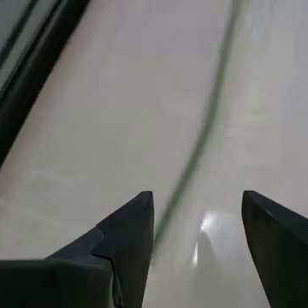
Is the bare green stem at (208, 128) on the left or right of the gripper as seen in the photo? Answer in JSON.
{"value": "right"}

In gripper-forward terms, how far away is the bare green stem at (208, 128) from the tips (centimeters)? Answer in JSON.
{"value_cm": 9.9}

